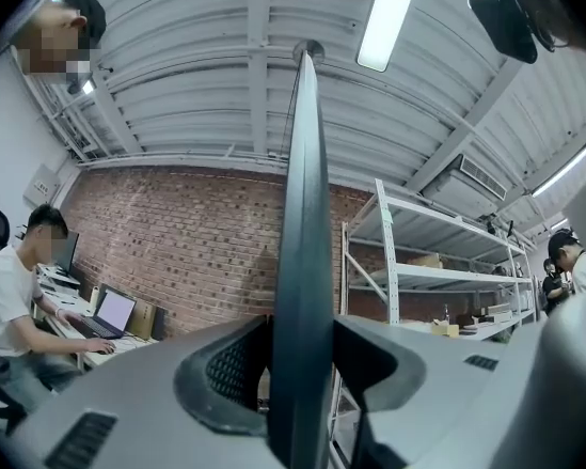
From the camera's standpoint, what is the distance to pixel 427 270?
0.708m

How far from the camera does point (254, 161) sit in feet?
5.088

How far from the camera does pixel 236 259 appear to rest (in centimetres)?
128.8

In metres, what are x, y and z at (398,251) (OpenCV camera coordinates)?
(1.059, 0.167, 1.432)

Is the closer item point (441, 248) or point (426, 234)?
point (426, 234)

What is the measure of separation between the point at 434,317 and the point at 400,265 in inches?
49.10

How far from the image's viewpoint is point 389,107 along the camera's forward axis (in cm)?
114.7

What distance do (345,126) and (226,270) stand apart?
1773 mm

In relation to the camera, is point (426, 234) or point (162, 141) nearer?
point (426, 234)

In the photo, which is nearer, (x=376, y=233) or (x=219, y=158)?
(x=376, y=233)

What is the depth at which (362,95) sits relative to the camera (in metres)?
1.118

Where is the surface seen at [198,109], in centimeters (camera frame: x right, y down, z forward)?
(-104.0, -137.0, 136.7)

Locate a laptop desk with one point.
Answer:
[99,359]

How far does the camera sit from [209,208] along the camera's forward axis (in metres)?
1.454

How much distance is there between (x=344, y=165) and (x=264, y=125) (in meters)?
1.055

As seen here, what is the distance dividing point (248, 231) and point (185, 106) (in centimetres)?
159.9

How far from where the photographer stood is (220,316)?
108.9cm

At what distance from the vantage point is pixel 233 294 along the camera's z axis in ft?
3.840
